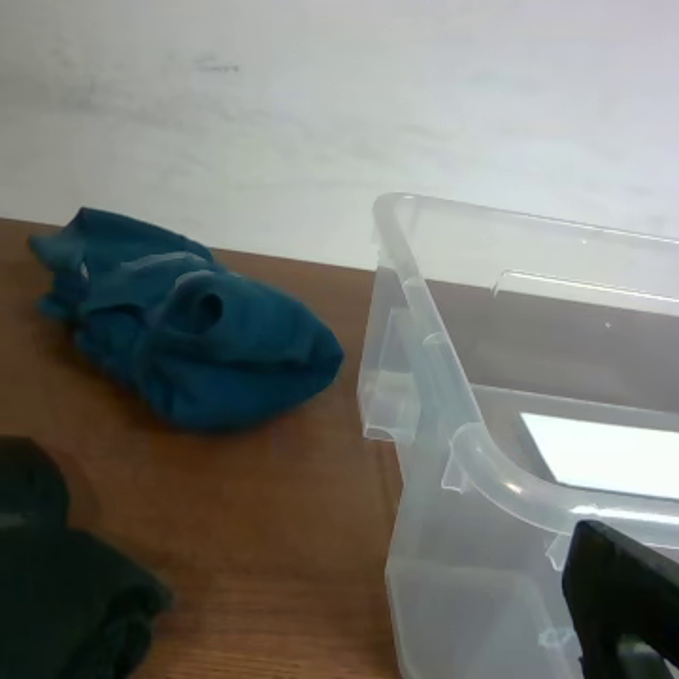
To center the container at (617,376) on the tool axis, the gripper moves 25.5 cm to the right and 15.1 cm down.
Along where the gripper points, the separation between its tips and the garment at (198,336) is 25.0 cm.
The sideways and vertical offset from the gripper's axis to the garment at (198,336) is 4.4 cm to the left and 8.2 cm down.
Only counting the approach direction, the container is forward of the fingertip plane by 32.5 cm.
